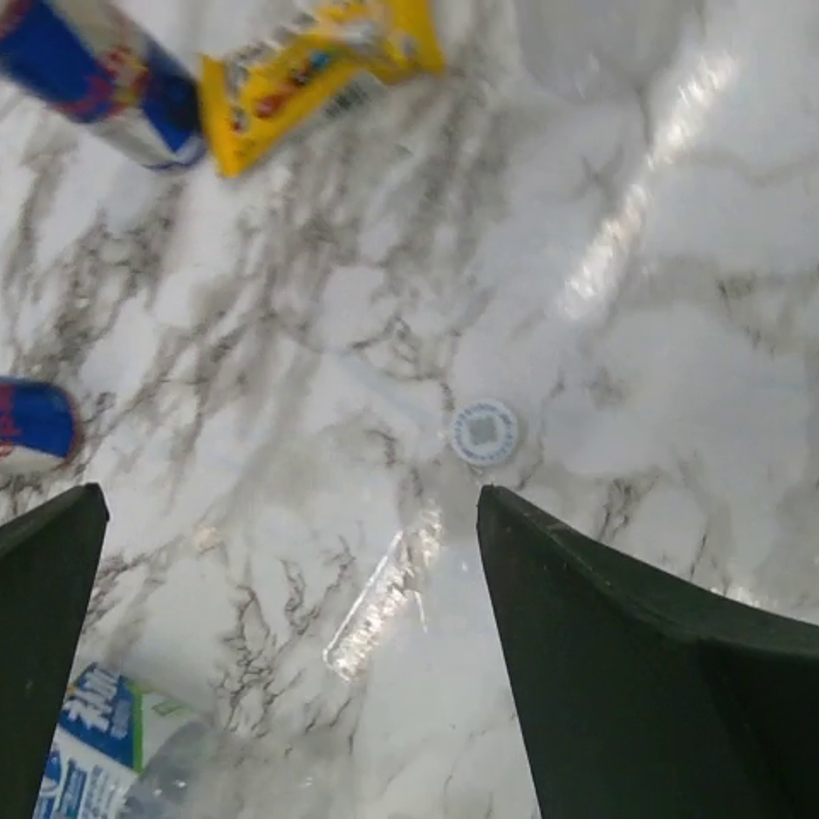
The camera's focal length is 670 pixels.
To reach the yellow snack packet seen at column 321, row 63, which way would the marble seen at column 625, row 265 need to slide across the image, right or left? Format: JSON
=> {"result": "left"}
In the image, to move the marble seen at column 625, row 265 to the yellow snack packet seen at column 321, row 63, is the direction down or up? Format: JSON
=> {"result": "up"}
